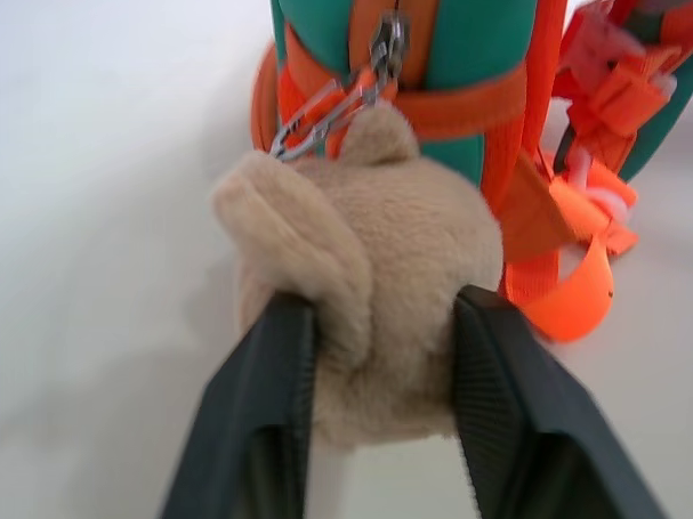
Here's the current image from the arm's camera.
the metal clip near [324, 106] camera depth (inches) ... 4
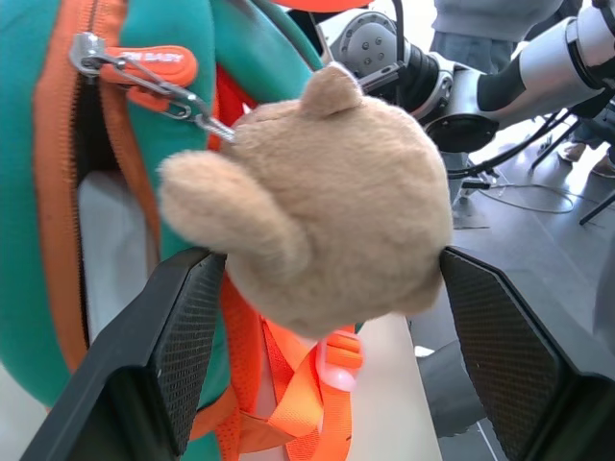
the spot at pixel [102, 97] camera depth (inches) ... 4
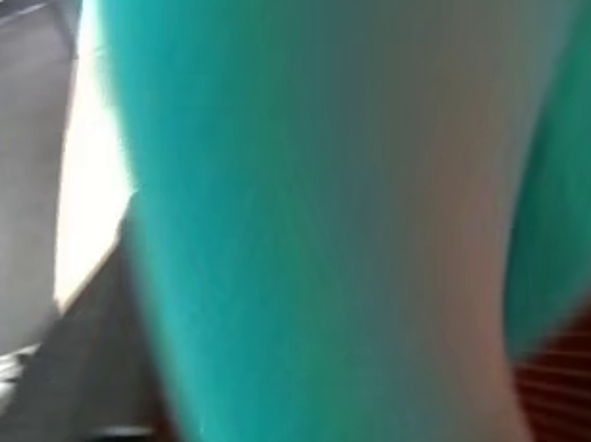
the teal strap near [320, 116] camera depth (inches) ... 2
